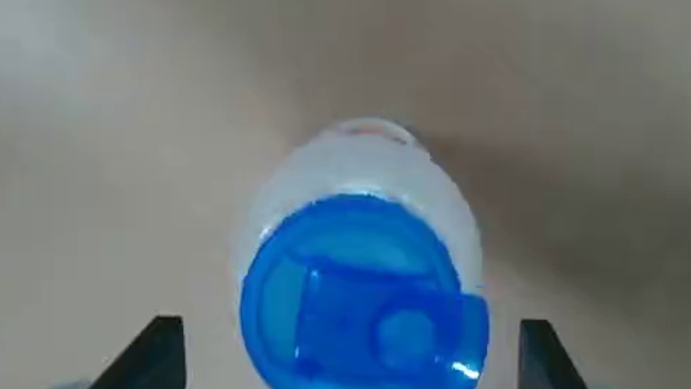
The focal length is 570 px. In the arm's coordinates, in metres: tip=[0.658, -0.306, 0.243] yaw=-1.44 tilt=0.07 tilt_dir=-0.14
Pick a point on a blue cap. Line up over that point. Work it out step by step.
Blue cap: at (355, 304)
Where the gripper would land: (355, 327)
Gap right in the image ≈ 0.000 m
Gap up in the image ≈ 0.010 m
Image right, in the arm's axes = (cos(yaw), sin(yaw)) = (cos(-1.44), sin(-1.44)) = (0.130, -0.991)
Image up, in the arm's axes = (-sin(yaw), cos(yaw)) = (0.991, 0.130)
Move = gap right × image right + gap up × image up = 0.000 × (0.130, -0.991) + 0.010 × (0.991, 0.130) = (0.010, 0.001) m
Goal = tip + move = (0.658, -0.306) + (0.010, 0.001) = (0.668, -0.305) m
Length of the move = √(0.010² + 0.001²) = 0.010 m
Lined up before the move (within 0.02 m)? 0.010 < 0.02, so yes
